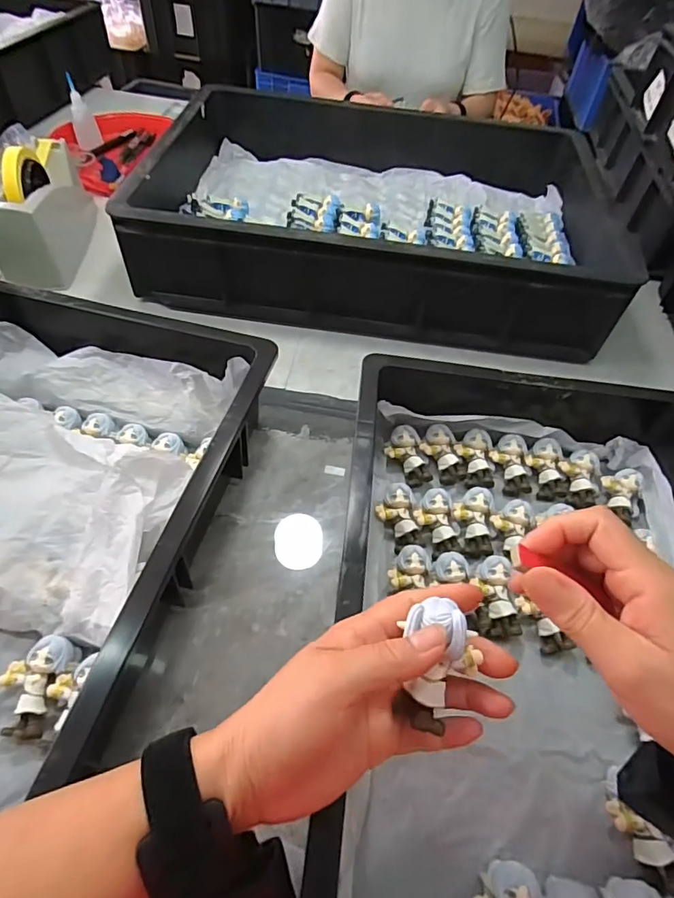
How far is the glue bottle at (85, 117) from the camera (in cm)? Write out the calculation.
Edges: (65, 71), (93, 149)
True span ≈ 13.8 cm
Apparent span = √((93 − 65)² + (149 − 71)²) = 83 px
Focal length ≈ 490 px
Depth = focal length × true span / apparent span = 490 × 13.8 / 83 = 81.5 cm
